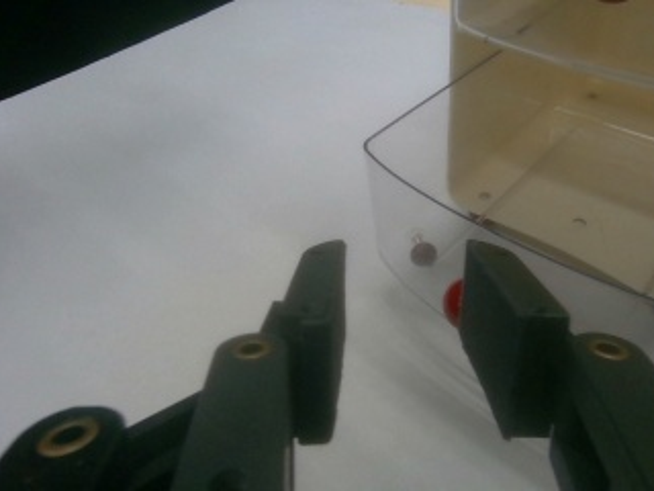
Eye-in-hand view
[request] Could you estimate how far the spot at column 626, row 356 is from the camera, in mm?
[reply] Roughly 63 millimeters.
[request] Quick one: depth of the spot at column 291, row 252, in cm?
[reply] Roughly 24.5 centimeters.
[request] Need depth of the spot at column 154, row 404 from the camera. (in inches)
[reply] Roughly 7.7 inches.
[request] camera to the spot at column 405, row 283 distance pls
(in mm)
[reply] Roughly 214 millimeters.
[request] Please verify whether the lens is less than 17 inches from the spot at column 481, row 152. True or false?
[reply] True.
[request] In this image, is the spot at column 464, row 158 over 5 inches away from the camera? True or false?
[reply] True.
